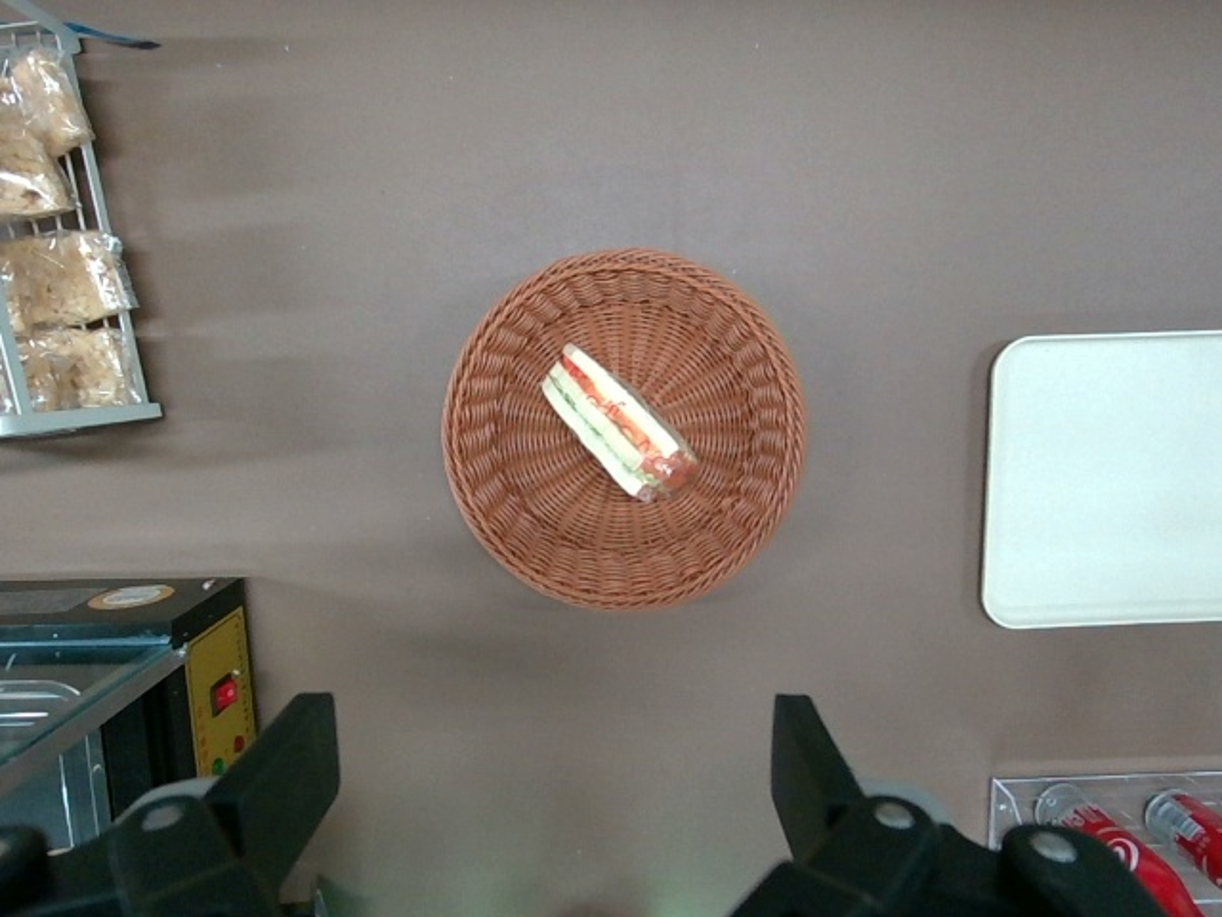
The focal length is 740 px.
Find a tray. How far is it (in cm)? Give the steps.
Location: (1104, 421)
Opposite edges: (1101, 335), (1101, 623)
Size in pixels = 623 - 335 = 288 px
Actual size ≈ 25.2 cm
Distance from the camera = focal length * actual size / size in pixels = 740 * 25.2 / 288 = 64.8 cm
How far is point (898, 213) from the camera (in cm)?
59.8
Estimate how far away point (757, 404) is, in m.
0.59
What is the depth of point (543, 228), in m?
0.60
